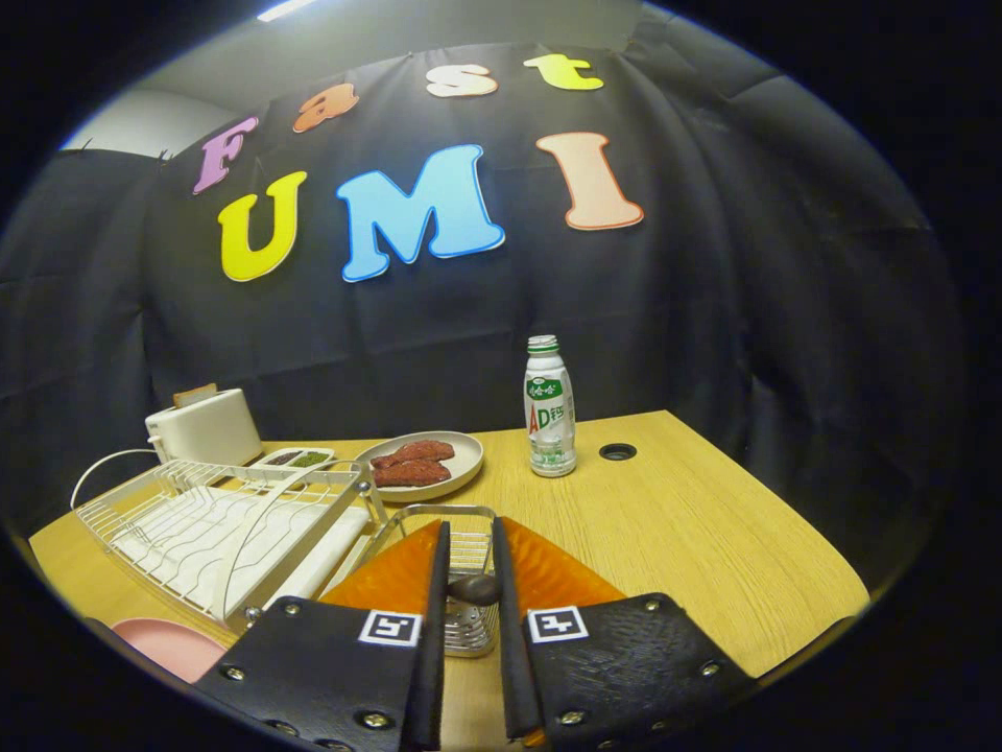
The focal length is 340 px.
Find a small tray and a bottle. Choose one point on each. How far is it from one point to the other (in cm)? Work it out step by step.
Small tray: pixel (296, 457), depth ~ 55.3 cm
Bottle: pixel (550, 409), depth ~ 38.8 cm
Gap across the image ~ 42.5 cm
Depth gap = 55.3 - 38.8 = 16.5 cm
Distance = sqrt(gap across the image**2 + depth gap**2) = sqrt(42.5**2 + 16.5**2) = 45.6 cm
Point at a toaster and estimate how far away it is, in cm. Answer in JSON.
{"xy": [203, 426], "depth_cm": 45.5}
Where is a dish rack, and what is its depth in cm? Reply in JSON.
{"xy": [221, 527], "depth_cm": 31.3}
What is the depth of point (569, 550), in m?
0.265
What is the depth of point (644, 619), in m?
0.057
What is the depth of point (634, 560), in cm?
23.1
